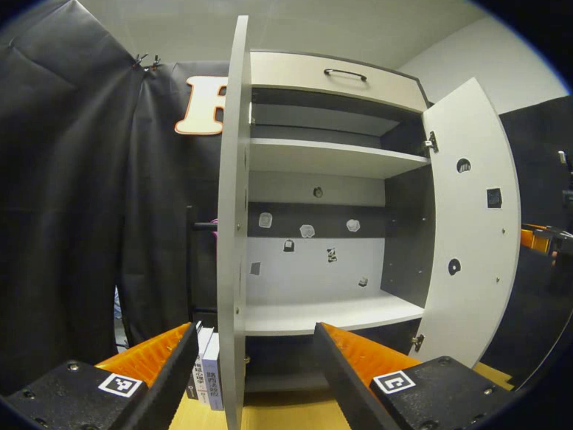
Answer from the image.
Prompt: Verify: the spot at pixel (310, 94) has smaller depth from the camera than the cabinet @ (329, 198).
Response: yes

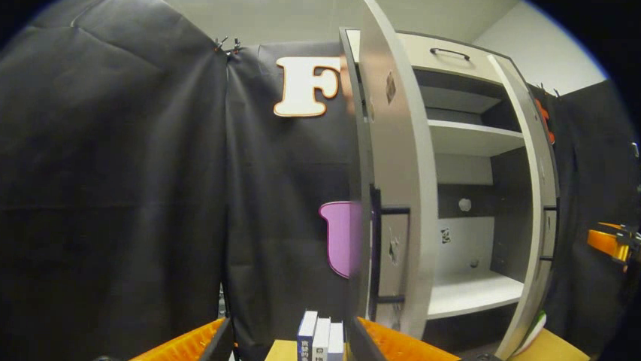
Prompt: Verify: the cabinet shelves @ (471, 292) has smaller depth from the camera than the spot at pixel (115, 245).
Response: no

